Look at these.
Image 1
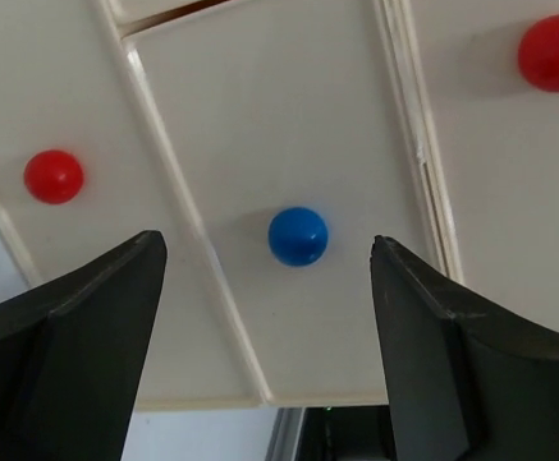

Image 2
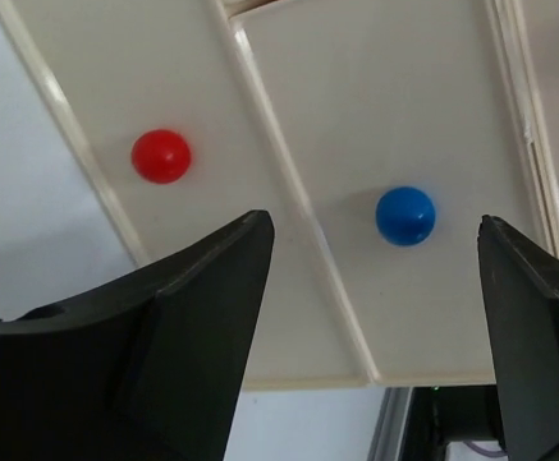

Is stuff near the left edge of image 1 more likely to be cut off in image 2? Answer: No.
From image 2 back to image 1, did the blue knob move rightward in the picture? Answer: No.
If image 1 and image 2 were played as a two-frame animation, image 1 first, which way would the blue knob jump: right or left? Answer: Right.
